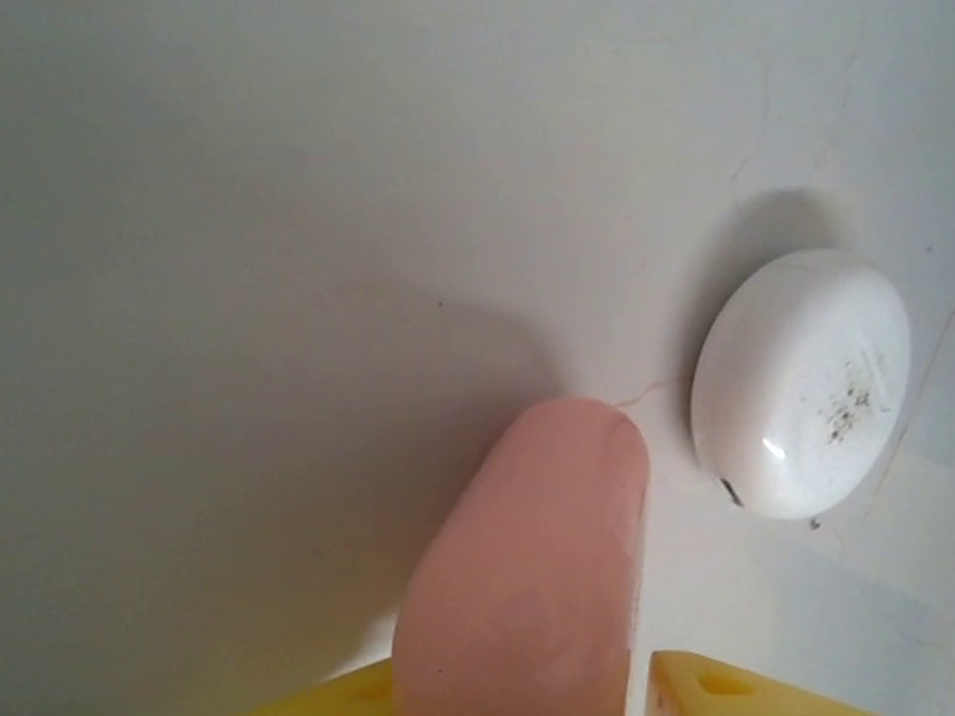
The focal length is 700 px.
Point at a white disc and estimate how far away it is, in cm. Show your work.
Position in the image: (806, 355)
Endpoints: (745, 507), (856, 258)
Apparent size = √((856 − 745)² + (507 − 258)²) = 273 px
True size ≈ 4.6 cm
Depth = focal length × true size ÷ apparent size = 700 × 4.6 ÷ 273 = 11.8 cm
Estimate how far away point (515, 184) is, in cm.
9.2
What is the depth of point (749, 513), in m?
0.149
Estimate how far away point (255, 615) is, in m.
0.087
